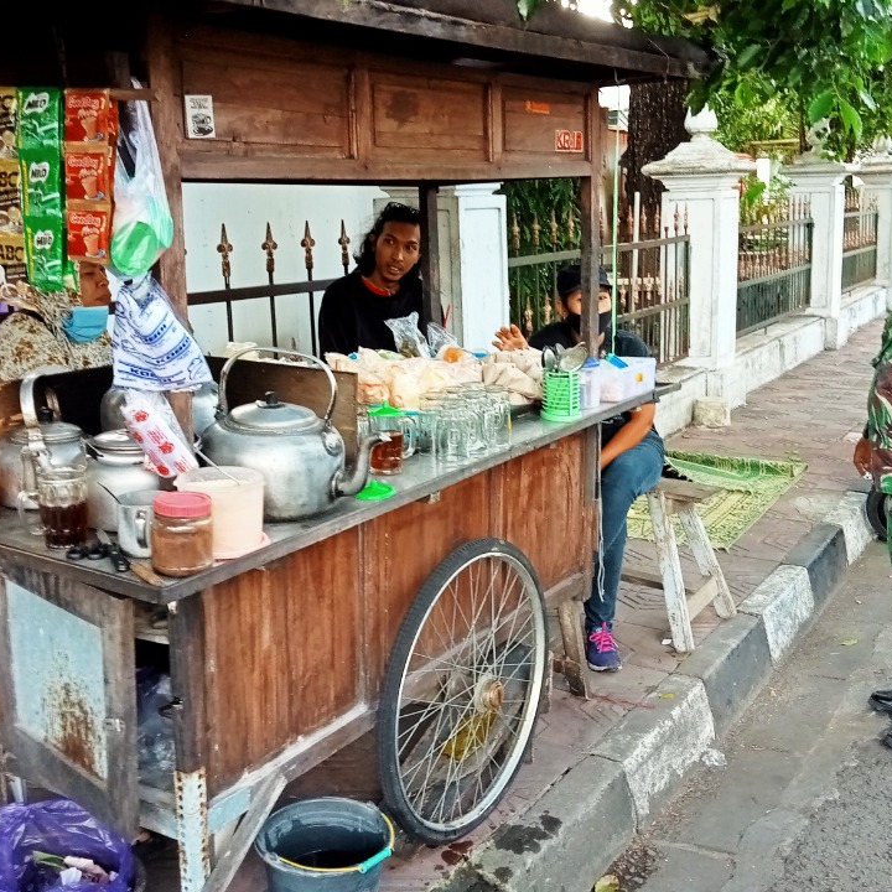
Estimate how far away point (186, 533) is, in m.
2.227
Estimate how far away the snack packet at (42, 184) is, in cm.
246.1
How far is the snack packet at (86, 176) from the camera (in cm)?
240.0
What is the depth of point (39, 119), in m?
2.445
